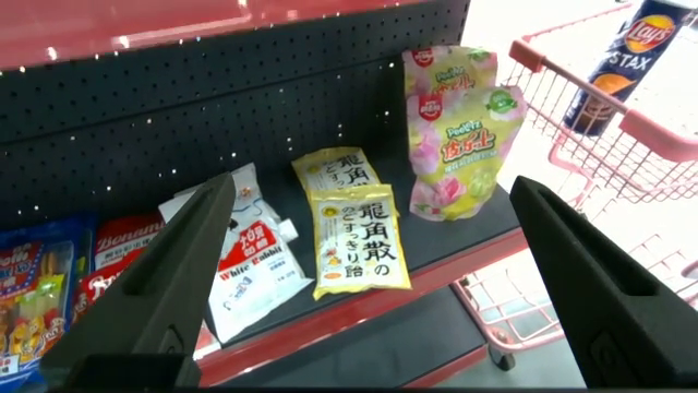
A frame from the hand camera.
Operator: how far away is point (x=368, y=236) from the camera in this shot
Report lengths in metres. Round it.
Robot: 0.52 metres
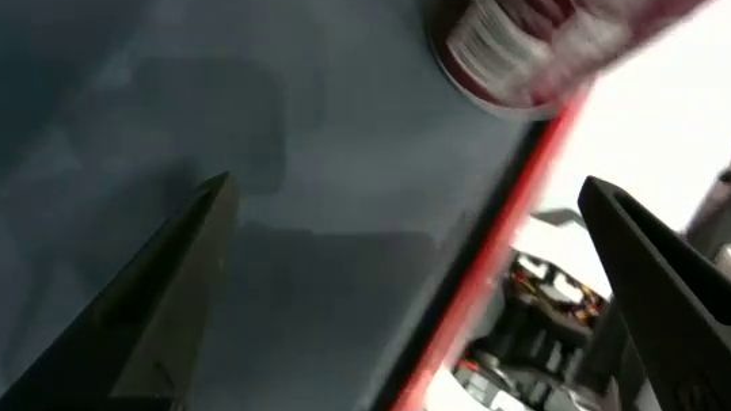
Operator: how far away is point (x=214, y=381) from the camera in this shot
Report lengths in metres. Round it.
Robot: 0.14 metres
